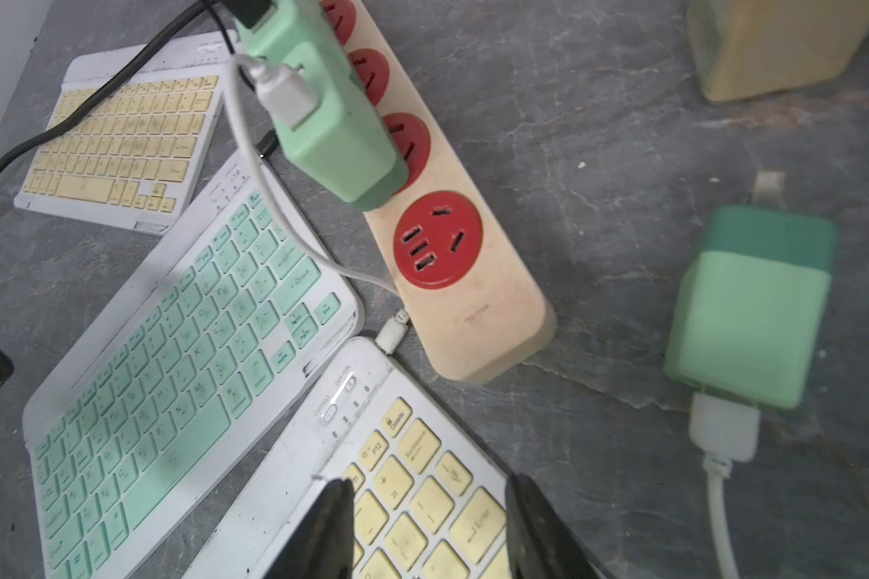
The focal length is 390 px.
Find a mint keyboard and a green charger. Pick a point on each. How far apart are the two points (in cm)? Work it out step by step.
Mint keyboard: pixel (188, 367), depth: about 22.5 cm
Green charger: pixel (754, 287), depth: about 9.8 cm
Difference in the image plane: about 22.4 cm
Depth difference = 22.5 - 9.8 = 12.7 cm
Total distance = sqrt(difference in the image plane^2 + depth difference^2) = sqrt(22.4^2 + 12.7^2) = 25.7 cm
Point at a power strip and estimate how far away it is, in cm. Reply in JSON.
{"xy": [481, 311], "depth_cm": 13.8}
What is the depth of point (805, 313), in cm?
9.3
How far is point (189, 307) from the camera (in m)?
0.237
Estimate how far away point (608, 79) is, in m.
0.169
